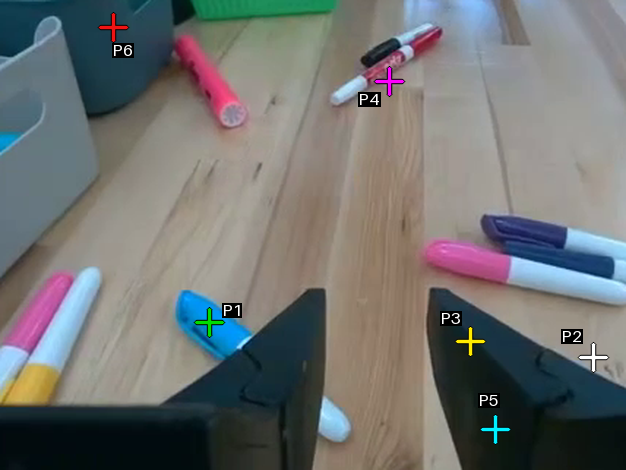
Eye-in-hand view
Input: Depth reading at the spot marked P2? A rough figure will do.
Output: Estimated at 7 inches.
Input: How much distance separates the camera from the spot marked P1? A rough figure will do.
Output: About 7 inches.
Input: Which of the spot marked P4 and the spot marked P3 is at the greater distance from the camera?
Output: It's the spot marked P4.
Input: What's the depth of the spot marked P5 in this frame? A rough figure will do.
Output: Approximately 3 inches.
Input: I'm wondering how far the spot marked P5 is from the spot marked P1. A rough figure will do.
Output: approx 5 inches
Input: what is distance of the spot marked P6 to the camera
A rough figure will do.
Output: Looks like 11 inches.
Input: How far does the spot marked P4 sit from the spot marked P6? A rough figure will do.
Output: Around 7 inches.
